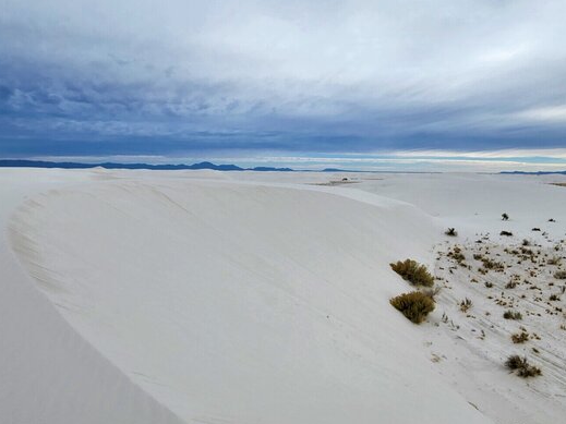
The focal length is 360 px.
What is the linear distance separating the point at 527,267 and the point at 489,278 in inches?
84.5

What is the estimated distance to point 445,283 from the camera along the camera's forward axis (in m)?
9.79

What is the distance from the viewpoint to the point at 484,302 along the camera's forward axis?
27.5ft

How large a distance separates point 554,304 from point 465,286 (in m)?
2.17

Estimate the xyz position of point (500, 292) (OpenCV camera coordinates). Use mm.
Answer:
(5949, 2180, 9032)

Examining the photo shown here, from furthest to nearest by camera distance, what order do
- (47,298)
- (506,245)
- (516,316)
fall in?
(506,245) > (516,316) > (47,298)

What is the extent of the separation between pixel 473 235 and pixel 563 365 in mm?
11704

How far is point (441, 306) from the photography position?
809 centimetres

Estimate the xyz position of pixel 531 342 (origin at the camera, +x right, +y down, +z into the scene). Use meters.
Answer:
(4.83, 2.51, 6.33)

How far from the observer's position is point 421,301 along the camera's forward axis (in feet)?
24.5

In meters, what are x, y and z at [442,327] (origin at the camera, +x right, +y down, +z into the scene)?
(3.35, 2.37, 7.01)

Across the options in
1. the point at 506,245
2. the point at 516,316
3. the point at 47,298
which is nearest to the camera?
the point at 47,298

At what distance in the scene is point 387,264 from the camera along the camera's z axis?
1125cm

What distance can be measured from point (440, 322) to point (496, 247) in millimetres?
8710

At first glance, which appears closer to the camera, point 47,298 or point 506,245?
point 47,298

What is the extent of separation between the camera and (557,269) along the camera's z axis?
10.8 meters

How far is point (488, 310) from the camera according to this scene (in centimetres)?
790

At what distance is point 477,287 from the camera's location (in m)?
9.54

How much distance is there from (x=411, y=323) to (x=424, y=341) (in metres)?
0.74

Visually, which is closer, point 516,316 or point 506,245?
point 516,316

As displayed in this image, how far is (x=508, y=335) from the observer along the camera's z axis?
6.66 meters

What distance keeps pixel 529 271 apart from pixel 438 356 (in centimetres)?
712
